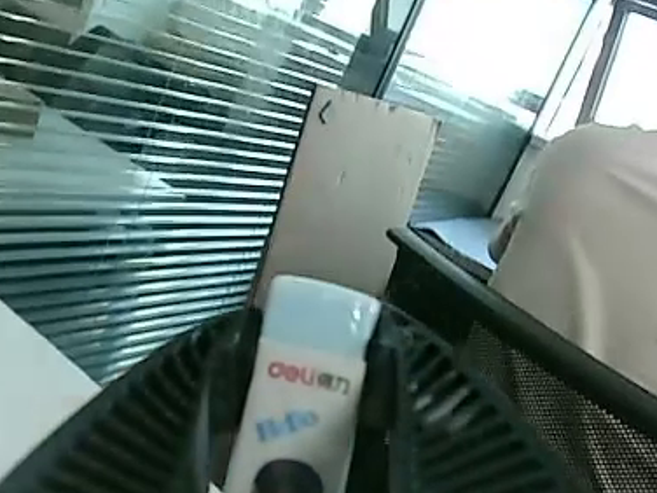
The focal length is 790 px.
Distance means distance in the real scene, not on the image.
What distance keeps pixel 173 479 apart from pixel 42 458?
0.64 inches

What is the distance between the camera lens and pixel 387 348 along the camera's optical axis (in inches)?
4.90

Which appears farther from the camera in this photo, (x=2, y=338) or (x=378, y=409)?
(x=2, y=338)

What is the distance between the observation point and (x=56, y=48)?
81.7cm

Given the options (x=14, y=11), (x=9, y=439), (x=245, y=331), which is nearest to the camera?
(x=245, y=331)

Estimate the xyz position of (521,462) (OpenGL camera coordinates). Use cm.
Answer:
(2.3, -2.6, -9.7)

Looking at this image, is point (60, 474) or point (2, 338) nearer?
point (60, 474)

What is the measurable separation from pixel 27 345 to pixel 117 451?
1.795 ft

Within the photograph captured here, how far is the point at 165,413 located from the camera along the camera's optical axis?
0.354ft

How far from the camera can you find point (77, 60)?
2.772 ft

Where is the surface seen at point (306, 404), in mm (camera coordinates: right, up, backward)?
(-3, -25, -127)

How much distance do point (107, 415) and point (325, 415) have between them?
3.6cm

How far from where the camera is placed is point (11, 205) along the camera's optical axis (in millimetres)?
856

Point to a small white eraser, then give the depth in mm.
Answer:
(299, 429), 126 mm

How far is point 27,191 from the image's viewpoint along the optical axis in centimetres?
86.6

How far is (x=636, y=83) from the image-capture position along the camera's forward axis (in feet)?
7.309

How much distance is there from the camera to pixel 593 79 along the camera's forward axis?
2261 millimetres
